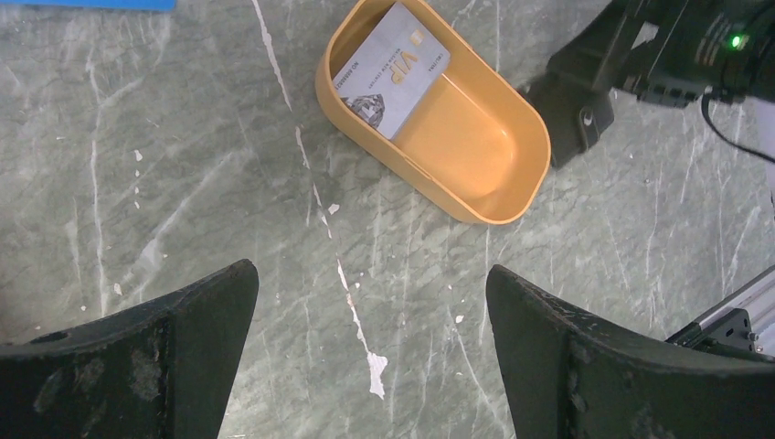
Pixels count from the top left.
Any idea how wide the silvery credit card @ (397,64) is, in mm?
roughly 54mm
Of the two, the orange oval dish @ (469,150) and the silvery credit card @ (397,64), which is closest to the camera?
the silvery credit card
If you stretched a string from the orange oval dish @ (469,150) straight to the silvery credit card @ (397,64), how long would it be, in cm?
roughly 9.9cm
